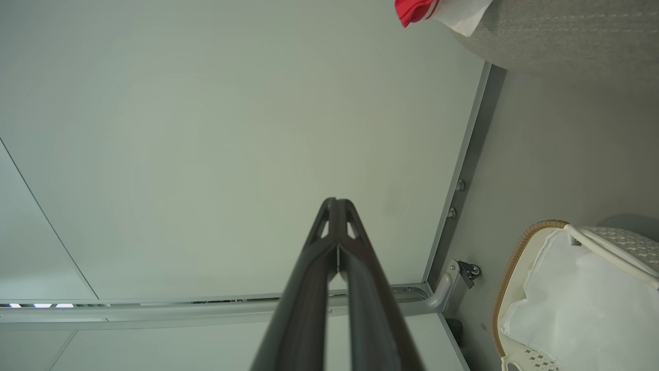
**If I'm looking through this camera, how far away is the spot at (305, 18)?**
51 cm

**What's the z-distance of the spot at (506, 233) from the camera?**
62 cm

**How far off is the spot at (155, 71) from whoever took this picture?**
52 cm

